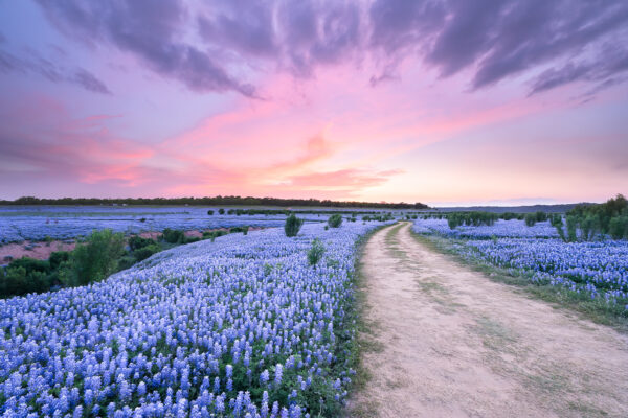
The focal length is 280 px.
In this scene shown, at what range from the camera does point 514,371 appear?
494 cm

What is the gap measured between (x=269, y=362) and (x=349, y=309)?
387cm

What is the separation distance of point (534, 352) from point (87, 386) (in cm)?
754

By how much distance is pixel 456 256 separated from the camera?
17438 mm

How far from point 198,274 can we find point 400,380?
725cm

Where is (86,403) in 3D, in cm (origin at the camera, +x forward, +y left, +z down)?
(329, 267, 229)

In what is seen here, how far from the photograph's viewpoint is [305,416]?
148 inches

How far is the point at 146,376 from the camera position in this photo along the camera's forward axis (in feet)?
12.7

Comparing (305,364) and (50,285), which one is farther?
(50,285)

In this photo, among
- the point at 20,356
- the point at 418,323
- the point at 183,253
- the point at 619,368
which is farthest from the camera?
the point at 183,253

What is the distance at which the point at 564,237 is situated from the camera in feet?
74.1

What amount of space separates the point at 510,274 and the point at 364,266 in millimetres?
6402

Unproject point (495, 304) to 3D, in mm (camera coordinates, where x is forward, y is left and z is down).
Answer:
(8617, -5574, 2939)

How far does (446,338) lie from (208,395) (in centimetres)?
514

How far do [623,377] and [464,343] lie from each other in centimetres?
240

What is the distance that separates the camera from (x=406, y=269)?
13.8 metres

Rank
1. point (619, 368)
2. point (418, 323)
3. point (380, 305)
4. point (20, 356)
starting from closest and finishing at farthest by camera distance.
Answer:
point (20, 356)
point (619, 368)
point (418, 323)
point (380, 305)

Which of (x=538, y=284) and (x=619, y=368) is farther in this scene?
(x=538, y=284)

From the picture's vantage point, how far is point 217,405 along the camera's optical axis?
130 inches

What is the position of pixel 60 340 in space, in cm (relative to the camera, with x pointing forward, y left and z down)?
(478, 432, 224)

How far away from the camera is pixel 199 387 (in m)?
3.93

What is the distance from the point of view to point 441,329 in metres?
6.74

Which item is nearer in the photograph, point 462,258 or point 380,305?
point 380,305
